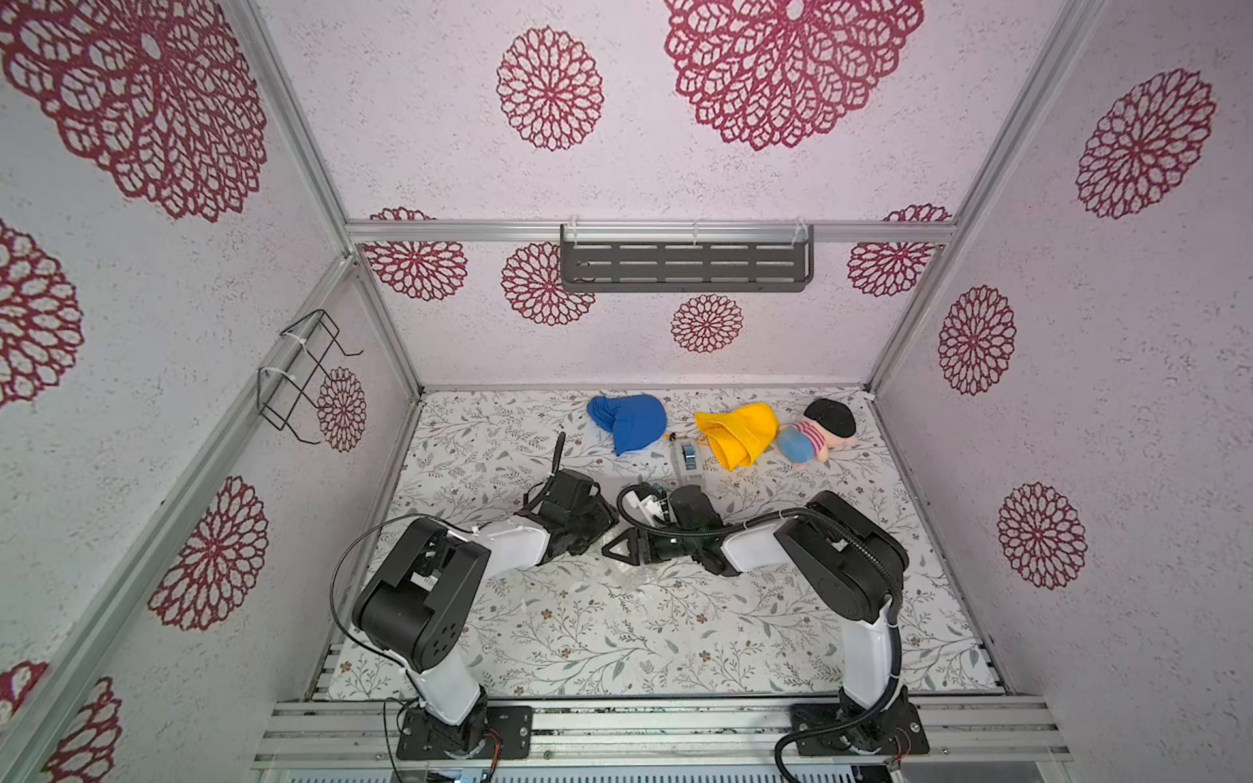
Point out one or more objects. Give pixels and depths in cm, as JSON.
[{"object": "grey tape dispenser", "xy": [689, 451], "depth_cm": 104.5}, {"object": "blue cloth hat", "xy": [634, 421], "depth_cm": 112.6}, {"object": "yellow cloth raincoat", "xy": [737, 435], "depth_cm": 104.0}]
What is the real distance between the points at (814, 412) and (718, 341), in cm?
28.2
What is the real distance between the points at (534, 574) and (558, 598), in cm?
7.0
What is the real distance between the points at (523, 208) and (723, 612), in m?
0.844
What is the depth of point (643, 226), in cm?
93.3
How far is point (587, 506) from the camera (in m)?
0.878
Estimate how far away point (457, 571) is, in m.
0.488
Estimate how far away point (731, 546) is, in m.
0.724
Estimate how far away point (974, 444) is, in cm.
94.8
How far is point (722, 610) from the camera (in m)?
0.881
